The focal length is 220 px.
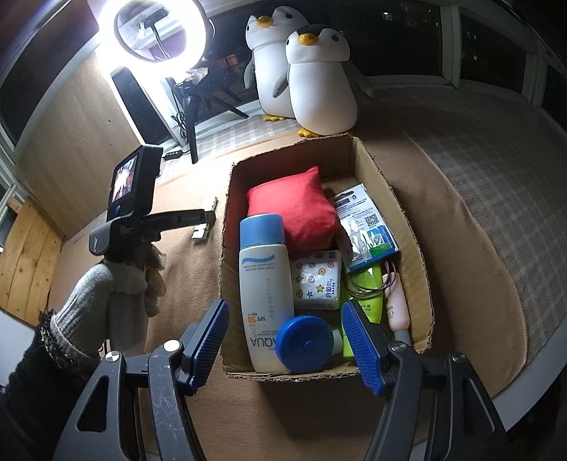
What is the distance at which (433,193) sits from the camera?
249 millimetres

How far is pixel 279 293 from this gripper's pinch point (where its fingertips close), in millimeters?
52

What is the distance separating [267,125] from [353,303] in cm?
46.6

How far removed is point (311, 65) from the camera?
0.247 m

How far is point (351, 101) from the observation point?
290 mm

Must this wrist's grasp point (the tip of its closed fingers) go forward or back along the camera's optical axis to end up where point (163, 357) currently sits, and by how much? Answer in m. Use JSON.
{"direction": "back", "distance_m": 0.064}

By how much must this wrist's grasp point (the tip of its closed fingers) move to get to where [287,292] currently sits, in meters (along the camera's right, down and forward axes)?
(0.002, 0.002, 0.055)

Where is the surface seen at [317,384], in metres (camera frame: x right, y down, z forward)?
(0.032, 0.134, 0.181)

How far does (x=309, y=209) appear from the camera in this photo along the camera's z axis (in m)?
0.210

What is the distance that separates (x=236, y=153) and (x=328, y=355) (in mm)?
399

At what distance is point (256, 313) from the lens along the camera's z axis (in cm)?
17.9

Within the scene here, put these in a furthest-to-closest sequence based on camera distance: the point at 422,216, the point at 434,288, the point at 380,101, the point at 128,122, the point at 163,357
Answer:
the point at 380,101
the point at 128,122
the point at 422,216
the point at 434,288
the point at 163,357

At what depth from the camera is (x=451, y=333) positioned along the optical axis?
6.47 inches

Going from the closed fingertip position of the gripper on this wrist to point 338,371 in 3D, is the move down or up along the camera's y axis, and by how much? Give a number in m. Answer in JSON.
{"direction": "down", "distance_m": 0.053}

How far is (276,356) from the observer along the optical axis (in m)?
0.168

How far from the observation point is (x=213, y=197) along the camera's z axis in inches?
13.68

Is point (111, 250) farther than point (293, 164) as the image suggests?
No

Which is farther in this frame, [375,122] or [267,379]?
[375,122]

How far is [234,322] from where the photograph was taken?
187 millimetres

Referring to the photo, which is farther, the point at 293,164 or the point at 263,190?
the point at 293,164

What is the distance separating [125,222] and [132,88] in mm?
508

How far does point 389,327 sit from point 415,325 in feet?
0.088

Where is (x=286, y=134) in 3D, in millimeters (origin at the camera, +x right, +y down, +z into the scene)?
(4, -225, 402)

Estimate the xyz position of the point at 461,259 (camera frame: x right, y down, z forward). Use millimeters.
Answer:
(209, 15, 197)

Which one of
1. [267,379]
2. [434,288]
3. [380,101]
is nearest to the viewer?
[267,379]

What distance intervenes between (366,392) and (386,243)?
147 millimetres

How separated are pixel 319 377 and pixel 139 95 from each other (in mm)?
687
